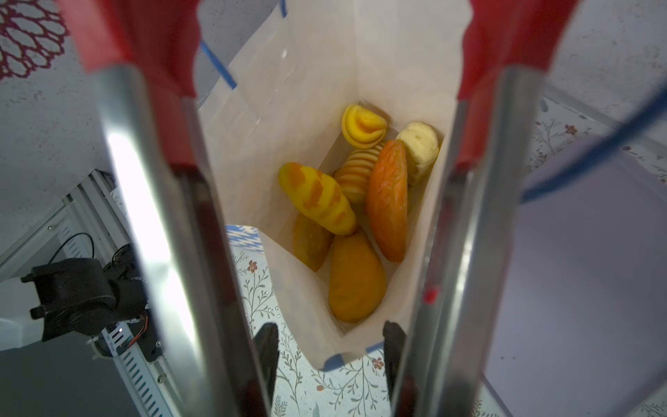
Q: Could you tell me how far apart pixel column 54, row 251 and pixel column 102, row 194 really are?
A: about 13.5 cm
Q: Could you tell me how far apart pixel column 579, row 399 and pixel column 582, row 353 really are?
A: about 5.1 cm
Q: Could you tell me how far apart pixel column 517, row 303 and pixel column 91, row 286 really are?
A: about 57.6 cm
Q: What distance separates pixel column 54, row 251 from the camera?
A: about 47.6 cm
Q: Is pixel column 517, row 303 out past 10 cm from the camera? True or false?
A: true
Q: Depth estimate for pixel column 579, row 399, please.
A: about 29.6 cm
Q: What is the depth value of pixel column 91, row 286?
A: about 29.7 cm
